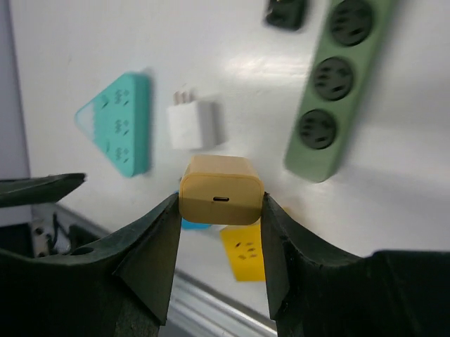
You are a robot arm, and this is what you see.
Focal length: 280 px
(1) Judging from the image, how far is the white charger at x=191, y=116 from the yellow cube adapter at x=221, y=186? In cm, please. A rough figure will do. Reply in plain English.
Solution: Going straight from the white charger at x=191, y=116 to the yellow cube adapter at x=221, y=186 covers 20 centimeters.
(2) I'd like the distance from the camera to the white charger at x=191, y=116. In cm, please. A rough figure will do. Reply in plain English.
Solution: The camera depth at the white charger at x=191, y=116 is 32 centimeters.
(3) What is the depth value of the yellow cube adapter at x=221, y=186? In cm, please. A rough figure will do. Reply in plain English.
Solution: The z-distance from the camera to the yellow cube adapter at x=221, y=186 is 14 centimeters.
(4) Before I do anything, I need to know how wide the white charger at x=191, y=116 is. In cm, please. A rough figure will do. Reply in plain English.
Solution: The white charger at x=191, y=116 is approximately 6 centimeters in width.
